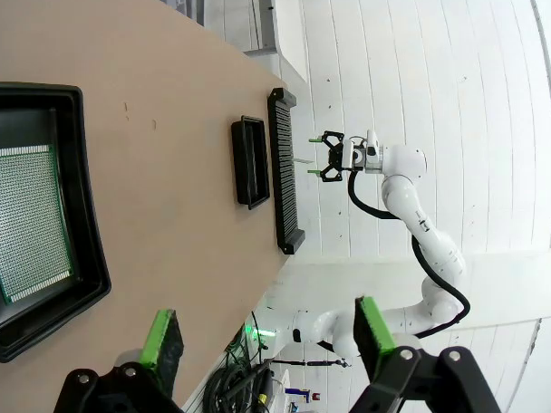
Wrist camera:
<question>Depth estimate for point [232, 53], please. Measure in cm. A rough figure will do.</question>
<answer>about 64cm</answer>
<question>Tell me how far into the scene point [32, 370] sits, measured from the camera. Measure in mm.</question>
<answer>about 194mm</answer>
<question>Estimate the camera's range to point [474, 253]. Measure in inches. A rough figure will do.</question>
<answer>about 74in</answer>
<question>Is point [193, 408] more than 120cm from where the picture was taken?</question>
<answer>no</answer>
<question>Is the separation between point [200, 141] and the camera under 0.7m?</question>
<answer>yes</answer>
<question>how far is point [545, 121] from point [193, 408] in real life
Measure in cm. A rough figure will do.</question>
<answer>about 248cm</answer>
